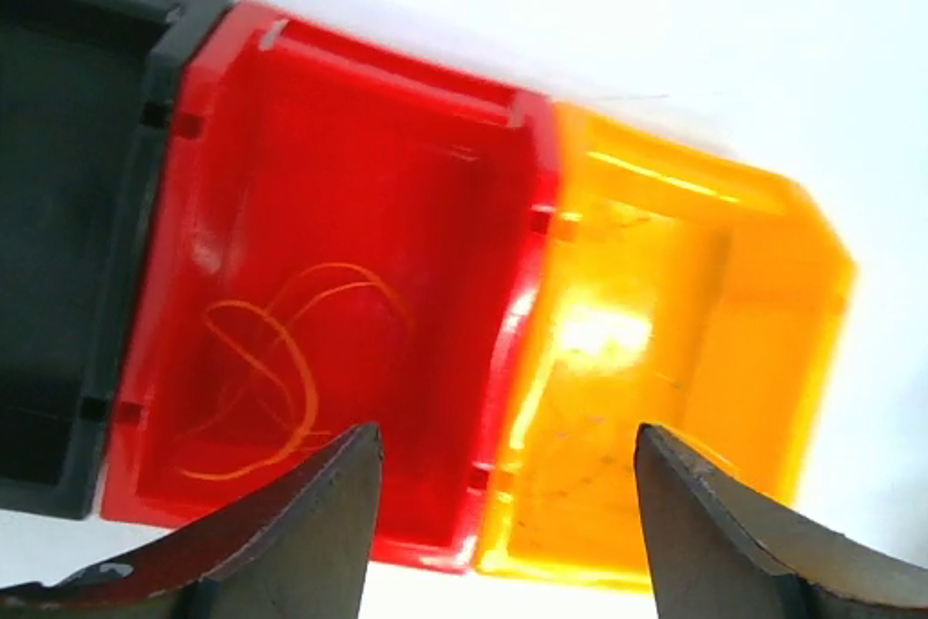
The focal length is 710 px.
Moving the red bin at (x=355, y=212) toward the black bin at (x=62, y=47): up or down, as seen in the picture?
Up

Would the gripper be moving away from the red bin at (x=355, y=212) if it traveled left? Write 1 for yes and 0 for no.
0

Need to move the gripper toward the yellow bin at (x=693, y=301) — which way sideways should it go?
Right

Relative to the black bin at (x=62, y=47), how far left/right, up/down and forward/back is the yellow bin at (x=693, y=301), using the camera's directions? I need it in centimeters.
Right by 25.6 cm / down by 9.0 cm / forward by 7.3 cm

